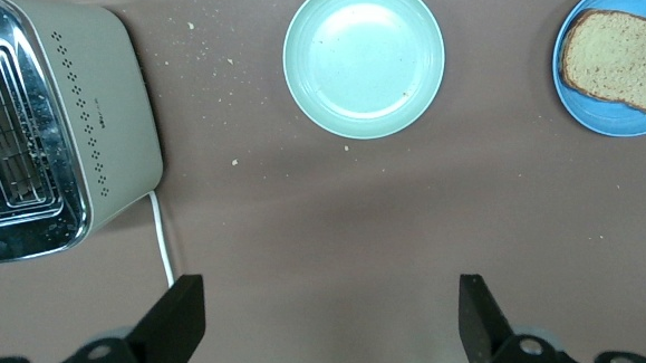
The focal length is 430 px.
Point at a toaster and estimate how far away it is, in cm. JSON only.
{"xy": [80, 153], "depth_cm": 40.3}
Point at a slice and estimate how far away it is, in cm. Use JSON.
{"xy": [618, 56], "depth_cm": 52.9}
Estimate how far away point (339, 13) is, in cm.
53.6
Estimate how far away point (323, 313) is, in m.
0.618
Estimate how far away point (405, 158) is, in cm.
57.6
